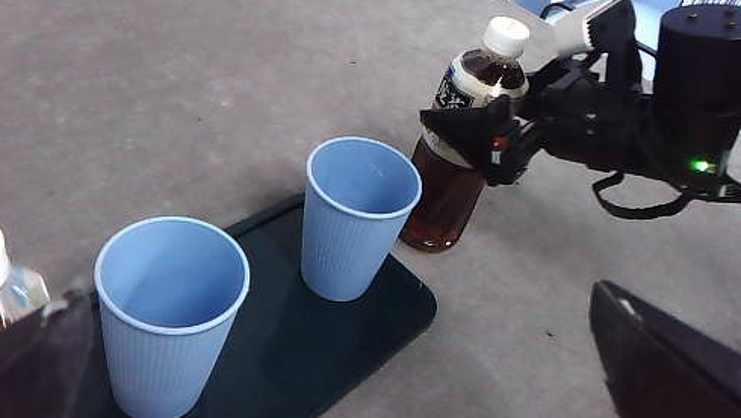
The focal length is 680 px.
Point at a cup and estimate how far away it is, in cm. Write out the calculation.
Pixel: (171, 276)
Endpoints: (115, 400), (197, 220)
Size in the image = sqrt((197 - 115)^2 + (400 - 220)^2) = 198 px
Real size: about 11.7 cm
Distance from the camera = focal length * real size / size in the image = 680 * 11.7 / 198 = 40.2 cm
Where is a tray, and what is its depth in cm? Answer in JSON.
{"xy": [298, 350], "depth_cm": 49.2}
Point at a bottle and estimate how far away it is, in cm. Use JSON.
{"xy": [480, 74], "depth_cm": 50.0}
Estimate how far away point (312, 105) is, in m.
0.744
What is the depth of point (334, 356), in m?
0.496
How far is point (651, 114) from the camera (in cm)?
45.2
